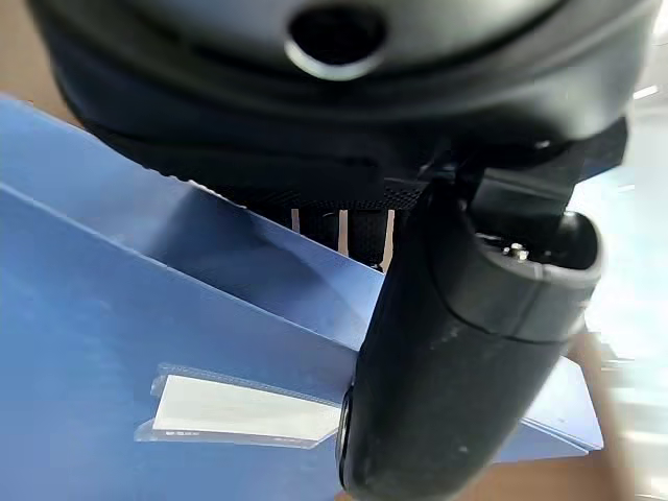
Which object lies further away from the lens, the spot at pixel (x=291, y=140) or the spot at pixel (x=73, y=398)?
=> spot at pixel (x=73, y=398)
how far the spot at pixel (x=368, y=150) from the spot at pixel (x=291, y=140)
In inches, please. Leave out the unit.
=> 0.6
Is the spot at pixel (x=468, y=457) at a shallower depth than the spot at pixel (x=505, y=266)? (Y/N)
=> N.
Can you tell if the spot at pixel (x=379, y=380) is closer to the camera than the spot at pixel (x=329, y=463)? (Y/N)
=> Y.
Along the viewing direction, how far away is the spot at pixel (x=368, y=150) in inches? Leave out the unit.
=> 2.6
